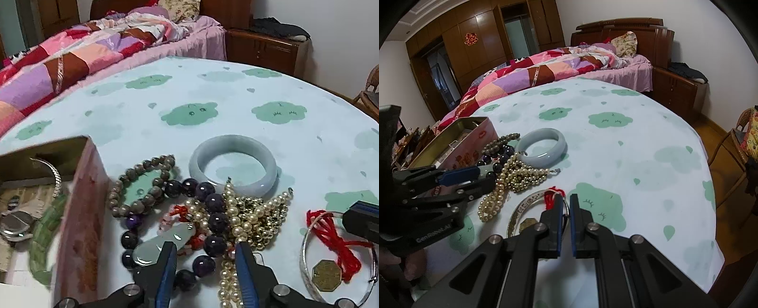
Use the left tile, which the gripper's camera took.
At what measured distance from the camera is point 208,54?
1.359 m

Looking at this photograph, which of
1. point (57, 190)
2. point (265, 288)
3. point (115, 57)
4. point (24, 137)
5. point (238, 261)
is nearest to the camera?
point (265, 288)

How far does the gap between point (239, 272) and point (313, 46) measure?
1854 millimetres

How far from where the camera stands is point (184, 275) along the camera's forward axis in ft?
0.364

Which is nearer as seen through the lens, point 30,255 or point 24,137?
point 30,255

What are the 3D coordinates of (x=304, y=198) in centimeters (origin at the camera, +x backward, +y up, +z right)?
(-15.7, -3.3, 9.2)

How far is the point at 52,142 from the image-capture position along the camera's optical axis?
16.8cm

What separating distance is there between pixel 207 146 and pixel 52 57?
1009mm

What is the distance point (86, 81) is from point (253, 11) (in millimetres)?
1315

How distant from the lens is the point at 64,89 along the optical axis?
0.772 meters

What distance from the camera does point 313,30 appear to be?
4.312 feet

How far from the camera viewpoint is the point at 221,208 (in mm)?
134

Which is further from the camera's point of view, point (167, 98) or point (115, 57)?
point (115, 57)

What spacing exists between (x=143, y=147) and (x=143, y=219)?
3.40 inches

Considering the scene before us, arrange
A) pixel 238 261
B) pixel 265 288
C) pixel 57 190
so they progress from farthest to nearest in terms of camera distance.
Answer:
pixel 57 190, pixel 238 261, pixel 265 288

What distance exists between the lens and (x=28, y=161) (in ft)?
0.578

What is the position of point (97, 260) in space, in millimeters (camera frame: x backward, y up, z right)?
(-129, -70, -65)

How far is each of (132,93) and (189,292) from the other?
27.0 cm

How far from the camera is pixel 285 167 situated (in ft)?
0.605

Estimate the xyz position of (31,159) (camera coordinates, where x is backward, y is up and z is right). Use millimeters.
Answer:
(-173, 2, -152)

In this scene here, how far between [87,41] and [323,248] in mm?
1283

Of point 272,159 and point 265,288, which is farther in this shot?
point 272,159

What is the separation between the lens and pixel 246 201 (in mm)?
146
